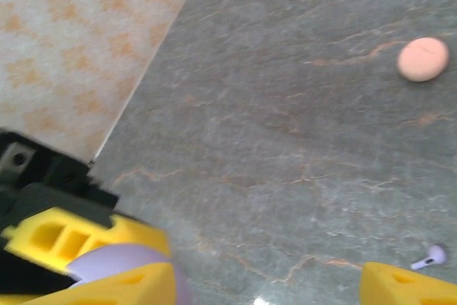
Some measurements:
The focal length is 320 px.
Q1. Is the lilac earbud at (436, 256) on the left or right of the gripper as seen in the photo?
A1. Right

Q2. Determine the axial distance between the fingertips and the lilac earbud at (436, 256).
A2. 152 mm

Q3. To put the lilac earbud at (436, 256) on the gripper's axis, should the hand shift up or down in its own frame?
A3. Down

